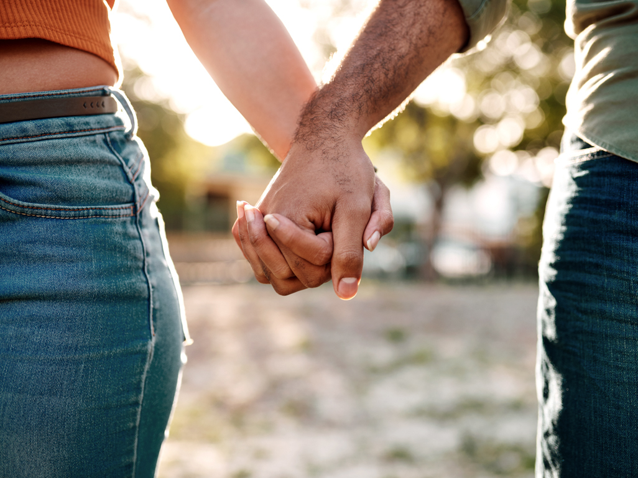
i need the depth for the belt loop The belt loop lies at roughly 28 in from the camera.
